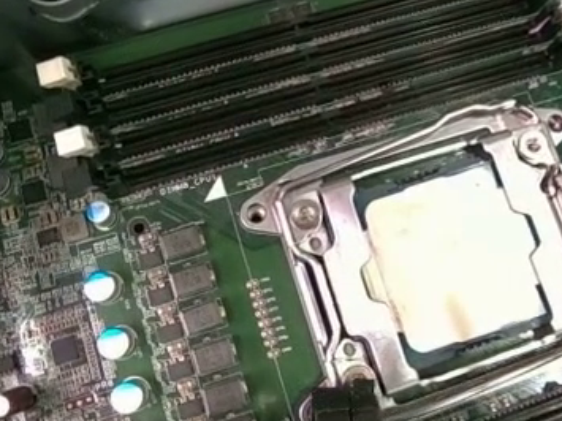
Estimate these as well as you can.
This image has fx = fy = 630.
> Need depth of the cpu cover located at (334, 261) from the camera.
The cpu cover located at (334, 261) sits 17.0 cm from the camera.
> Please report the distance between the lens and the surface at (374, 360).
The surface at (374, 360) lies at roughly 16.7 cm from the camera.
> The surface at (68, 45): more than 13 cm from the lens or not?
Yes
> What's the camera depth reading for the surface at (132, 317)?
From the look of it, the surface at (132, 317) is 17.2 cm from the camera.
